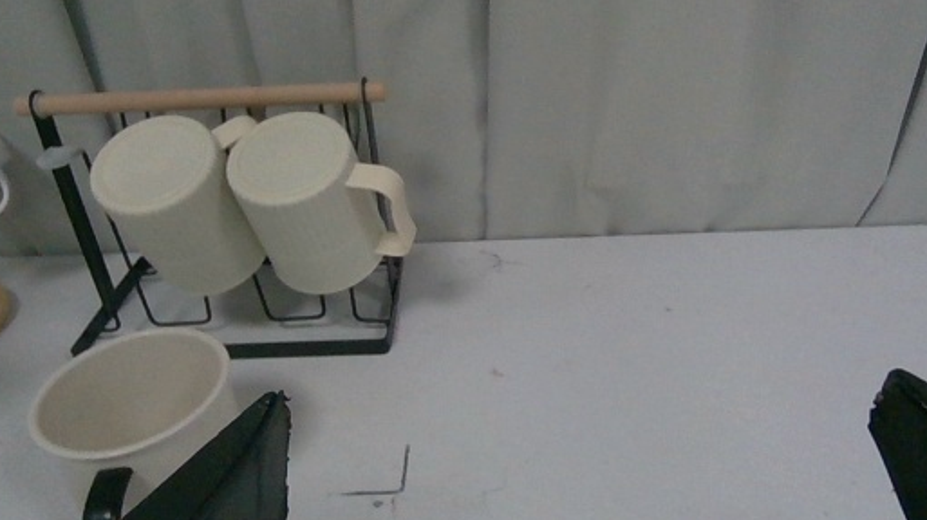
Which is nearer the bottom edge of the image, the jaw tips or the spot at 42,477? the spot at 42,477
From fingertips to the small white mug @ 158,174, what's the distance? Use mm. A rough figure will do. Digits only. 379
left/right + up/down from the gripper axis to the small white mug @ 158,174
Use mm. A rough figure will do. 204 to the left, then 107 down
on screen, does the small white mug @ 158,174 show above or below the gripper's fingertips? above
